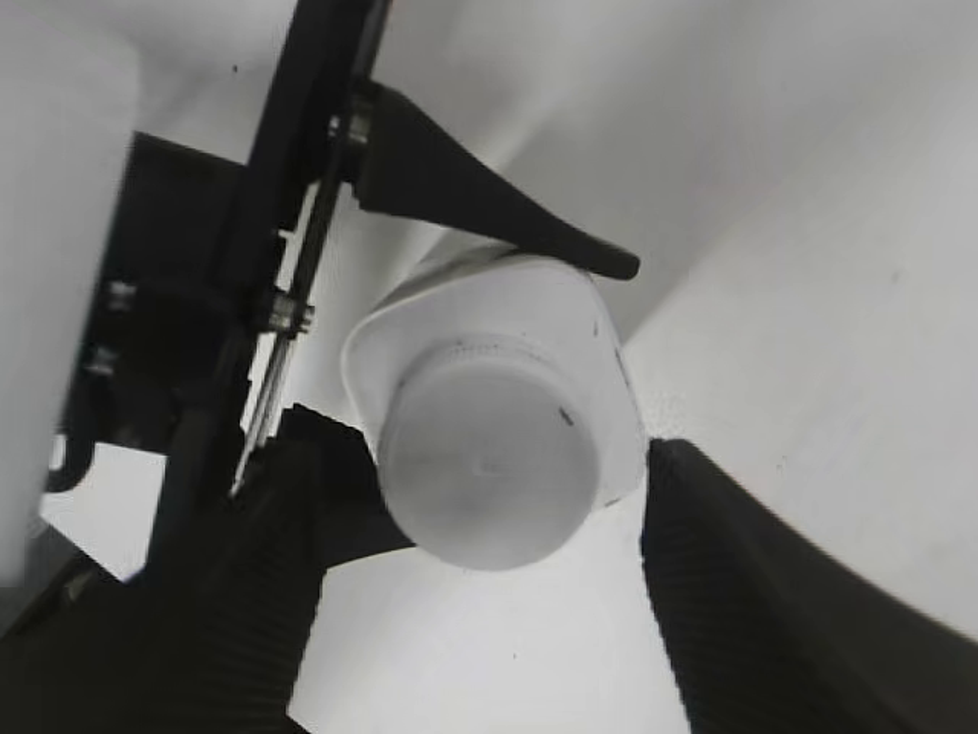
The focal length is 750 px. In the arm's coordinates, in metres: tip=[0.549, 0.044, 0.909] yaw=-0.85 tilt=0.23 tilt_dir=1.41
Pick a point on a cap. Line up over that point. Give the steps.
Cap: at (485, 459)
Spot straight below the gripper: (490, 478)
Offset right in the picture ≈ -0.001 m
Offset up in the picture ≈ 0.003 m
Picture right, in the arm's axes = (cos(yaw), sin(yaw)) = (cos(-0.85), sin(-0.85)) = (0.660, -0.751)
Picture up, in the arm's axes = (-sin(yaw), cos(yaw)) = (0.751, 0.660)
Move = offset right × picture right + offset up × picture up = -0.001 × (0.660, -0.751) + 0.003 × (0.751, 0.660) = (0.002, 0.003) m
Goal = tip + move = (0.549, 0.044) + (0.002, 0.003) = (0.551, 0.047) m
Distance to move = √(0.002² + 0.003²) = 0.004 m
Lined up before the move (within 0.02 m)? 0.004 < 0.02, so yes
